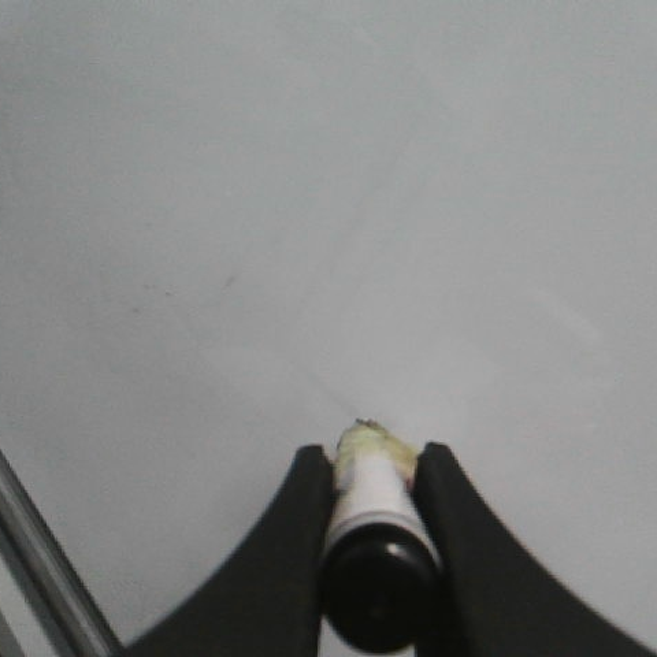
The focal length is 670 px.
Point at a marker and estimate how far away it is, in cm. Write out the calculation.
Location: (381, 561)
Endpoints: (327, 532), (432, 542)
Span in pixels = sqrt((432 - 327)^2 + (542 - 532)^2) = 105 px
Real span: about 1.3 cm
Depth = focal length * real span / span in pixels = 670 * 1.3 / 105 = 8.3 cm
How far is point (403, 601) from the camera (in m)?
0.075
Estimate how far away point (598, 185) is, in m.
0.182
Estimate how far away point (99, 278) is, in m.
0.294
